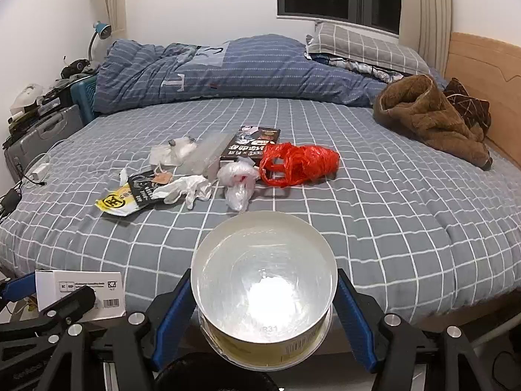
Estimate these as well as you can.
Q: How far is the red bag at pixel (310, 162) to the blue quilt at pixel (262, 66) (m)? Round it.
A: I get 0.73 m.
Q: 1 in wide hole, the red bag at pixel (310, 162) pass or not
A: No.
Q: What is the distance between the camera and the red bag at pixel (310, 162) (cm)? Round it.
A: It's about 37 cm away.
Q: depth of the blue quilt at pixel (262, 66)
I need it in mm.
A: That's 840 mm.
